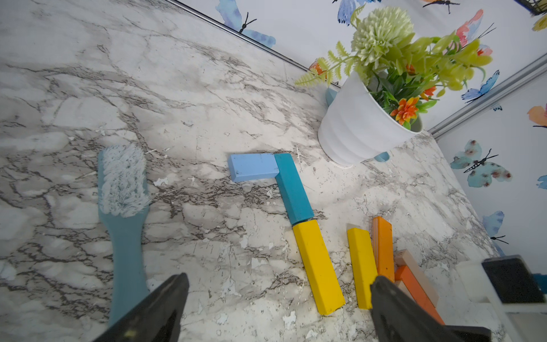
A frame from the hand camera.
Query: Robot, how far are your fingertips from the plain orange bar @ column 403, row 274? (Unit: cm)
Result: 26.5 centimeters
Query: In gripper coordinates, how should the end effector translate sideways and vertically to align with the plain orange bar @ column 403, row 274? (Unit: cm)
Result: right by 18.0 centimeters, down by 15.4 centimeters
